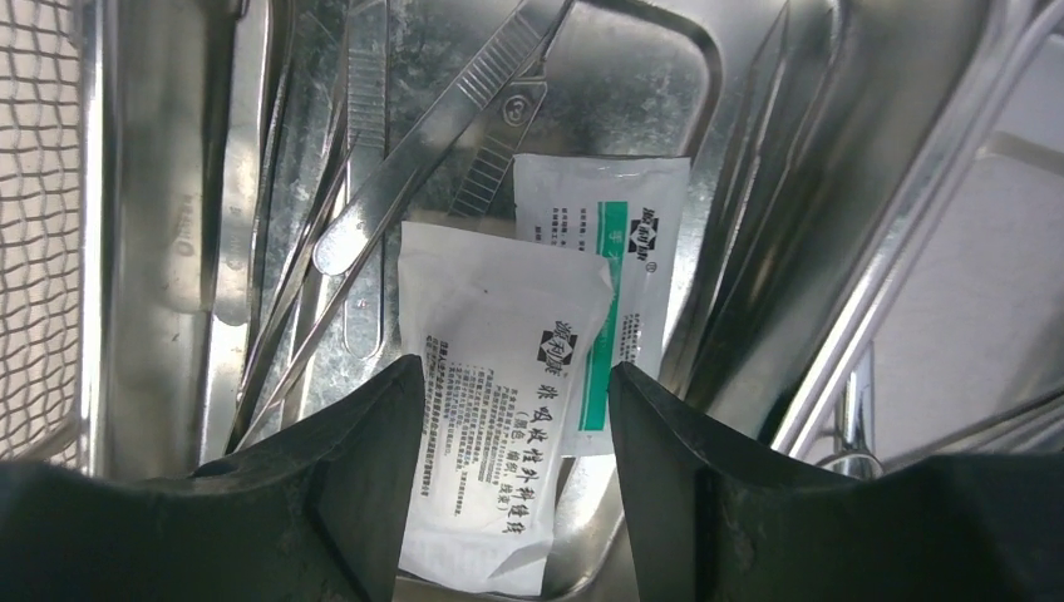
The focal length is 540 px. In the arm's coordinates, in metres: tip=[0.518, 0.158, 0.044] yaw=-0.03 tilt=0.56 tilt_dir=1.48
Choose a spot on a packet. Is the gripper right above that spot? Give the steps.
Packet: at (503, 300)
Spot straight below the gripper: (513, 360)
Gap right in the image ~ -0.003 m
Gap up in the image ~ 0.018 m
Image right, in the arm's axes = (cos(yaw), sin(yaw)) = (cos(-0.03), sin(-0.03)) = (1.000, -0.030)
Image up, in the arm's axes = (-sin(yaw), cos(yaw)) = (0.030, 1.000)
Move = gap right * image right + gap up * image up = -0.003 * (1.000, -0.030) + 0.018 * (0.030, 1.000) = (-0.002, 0.018) m
New position = tip + move = (0.518, 0.158) + (-0.002, 0.018) = (0.516, 0.176) m
Distance to move = sqrt((-0.002)**2 + 0.018**2) = 0.018 m
Lined up (within 0.02 m)? 0.018 < 0.02, so yes
